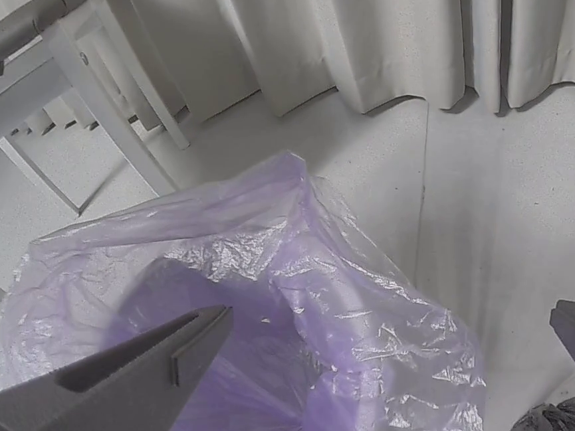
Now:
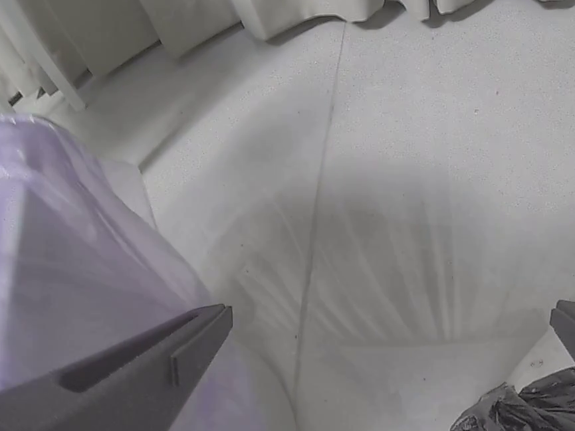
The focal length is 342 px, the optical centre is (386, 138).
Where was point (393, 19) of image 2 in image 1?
[470, 105]
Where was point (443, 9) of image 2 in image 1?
[512, 104]
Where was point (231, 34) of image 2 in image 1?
[326, 98]
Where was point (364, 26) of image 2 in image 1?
[447, 112]
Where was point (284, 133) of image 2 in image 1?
[386, 204]
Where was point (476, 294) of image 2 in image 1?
[528, 342]
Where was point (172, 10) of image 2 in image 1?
[279, 76]
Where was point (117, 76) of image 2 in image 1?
[216, 119]
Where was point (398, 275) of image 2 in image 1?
[476, 325]
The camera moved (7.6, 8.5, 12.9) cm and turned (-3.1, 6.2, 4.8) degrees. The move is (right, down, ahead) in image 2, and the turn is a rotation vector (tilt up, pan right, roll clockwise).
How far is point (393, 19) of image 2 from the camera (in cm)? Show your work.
Same point in image 1: (470, 105)
Lens distortion: small
With the camera's turn undone = (470, 105) rotated by (3.1, -6.2, -4.8) degrees = (428, 82)
Shift in y = 82 - 19 = 63 px
Pixels from centre = 82 - 138 = -56 px
Depth = (focal length · move down - pixels from centre · move ahead) / shift = (342 · 8.5 - (-56) · 12.9) / 63 = (2907 - (-722.4)) / 63 = 3629.4 / 63 = 57.6 cm
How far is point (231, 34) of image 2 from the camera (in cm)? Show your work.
Same point in image 1: (326, 98)
Lens distortion: too large to triangulate
Depth by eye ≈ 64.8 cm
